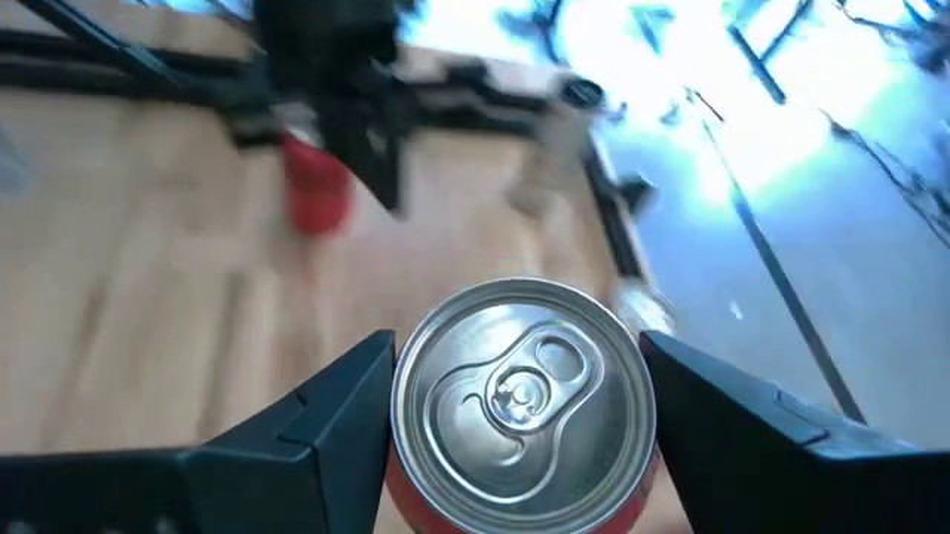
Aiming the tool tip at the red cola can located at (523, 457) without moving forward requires 0.003 metres left and 0.010 metres down.
